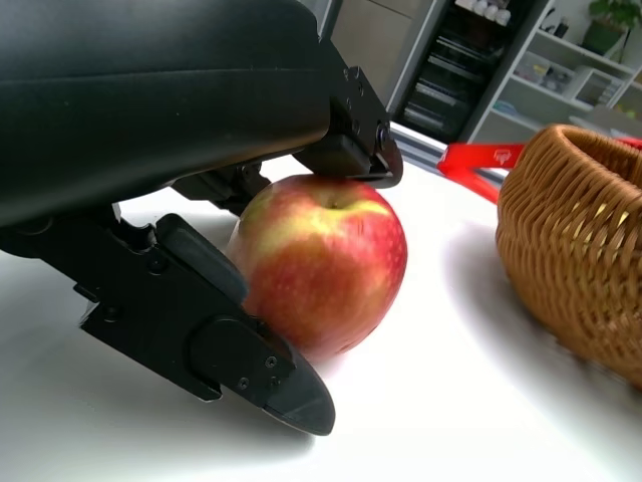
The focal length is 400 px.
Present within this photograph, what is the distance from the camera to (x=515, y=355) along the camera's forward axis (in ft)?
0.694

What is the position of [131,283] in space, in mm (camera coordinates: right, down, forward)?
(-40, 9, 81)

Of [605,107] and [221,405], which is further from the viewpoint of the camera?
[605,107]

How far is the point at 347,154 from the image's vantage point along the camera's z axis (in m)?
0.125

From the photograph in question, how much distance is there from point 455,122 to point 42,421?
139.86 inches

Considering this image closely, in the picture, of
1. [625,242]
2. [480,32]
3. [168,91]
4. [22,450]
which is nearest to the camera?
[168,91]

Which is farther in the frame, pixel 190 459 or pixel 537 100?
pixel 537 100

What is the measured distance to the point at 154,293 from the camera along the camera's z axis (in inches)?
3.29

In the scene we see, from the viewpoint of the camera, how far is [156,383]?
13.5 centimetres

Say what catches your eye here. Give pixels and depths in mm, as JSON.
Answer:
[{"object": "apple", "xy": [322, 264], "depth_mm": 120}, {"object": "basket", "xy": [577, 246], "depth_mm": 176}]

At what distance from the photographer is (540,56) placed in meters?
3.084

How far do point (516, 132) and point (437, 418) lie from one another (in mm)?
3652

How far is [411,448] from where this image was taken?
0.146 metres

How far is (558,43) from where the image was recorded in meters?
3.016

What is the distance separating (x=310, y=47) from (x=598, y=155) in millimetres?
257

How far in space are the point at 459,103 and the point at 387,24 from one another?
1220 mm

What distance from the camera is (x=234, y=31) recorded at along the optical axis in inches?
2.75

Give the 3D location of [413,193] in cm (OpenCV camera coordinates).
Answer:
(7.9, -4.3, 35.8)
